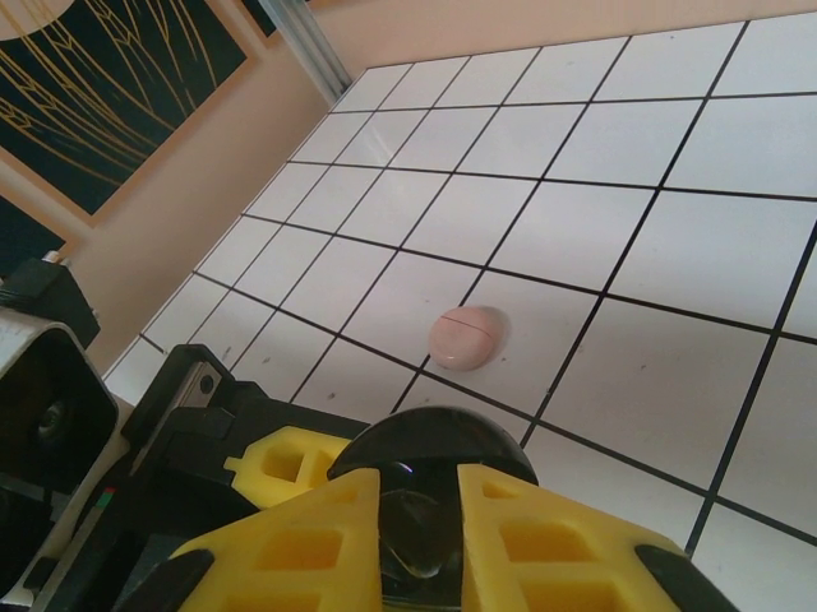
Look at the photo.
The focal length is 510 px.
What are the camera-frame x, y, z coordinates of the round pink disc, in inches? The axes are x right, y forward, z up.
1.5, 13.9, -0.7

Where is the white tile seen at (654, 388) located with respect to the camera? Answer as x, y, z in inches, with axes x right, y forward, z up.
5.6, 11.4, -1.8

